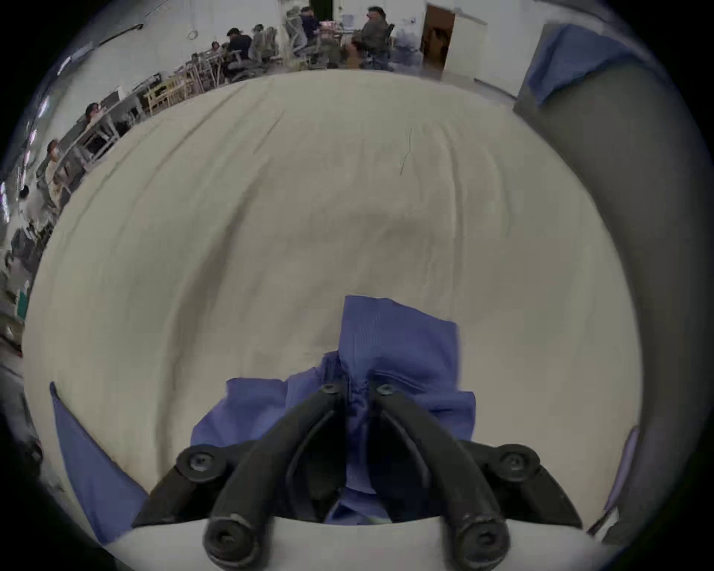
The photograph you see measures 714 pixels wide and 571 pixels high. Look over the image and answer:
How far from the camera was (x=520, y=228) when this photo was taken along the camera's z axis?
0.243 meters

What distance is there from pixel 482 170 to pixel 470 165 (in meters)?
0.022

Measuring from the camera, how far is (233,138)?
25.8 centimetres

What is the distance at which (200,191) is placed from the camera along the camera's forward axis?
0.240 meters

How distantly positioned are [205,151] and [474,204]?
0.433 meters

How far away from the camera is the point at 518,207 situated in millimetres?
253

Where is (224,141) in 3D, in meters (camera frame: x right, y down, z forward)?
(-0.225, -0.245, 0.256)

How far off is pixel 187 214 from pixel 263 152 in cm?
14.6

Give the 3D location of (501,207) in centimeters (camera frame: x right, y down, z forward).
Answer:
(21.2, -11.4, 25.0)

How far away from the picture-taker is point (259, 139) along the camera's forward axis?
25.9cm

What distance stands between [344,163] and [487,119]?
415 mm

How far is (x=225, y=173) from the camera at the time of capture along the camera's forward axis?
245 mm

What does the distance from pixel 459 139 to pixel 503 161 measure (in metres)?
0.091

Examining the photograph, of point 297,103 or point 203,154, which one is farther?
point 297,103

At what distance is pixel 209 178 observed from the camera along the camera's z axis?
243 millimetres

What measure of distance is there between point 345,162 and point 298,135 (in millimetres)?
93

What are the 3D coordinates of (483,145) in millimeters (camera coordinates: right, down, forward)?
(229, -253, 282)

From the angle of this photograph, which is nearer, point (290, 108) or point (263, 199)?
point (263, 199)

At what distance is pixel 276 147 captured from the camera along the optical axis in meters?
0.255

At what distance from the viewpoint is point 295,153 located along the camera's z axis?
0.253 meters

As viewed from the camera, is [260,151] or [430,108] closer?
[260,151]
